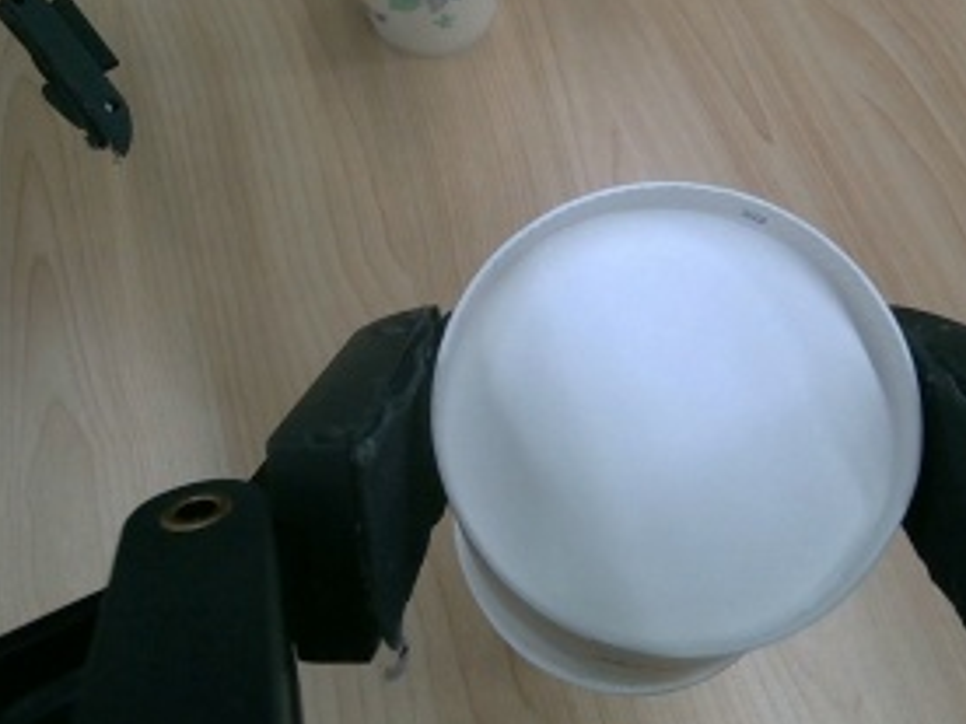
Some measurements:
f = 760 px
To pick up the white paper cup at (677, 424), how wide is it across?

Approximately 52 mm

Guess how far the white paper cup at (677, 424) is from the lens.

Approximately 84 mm

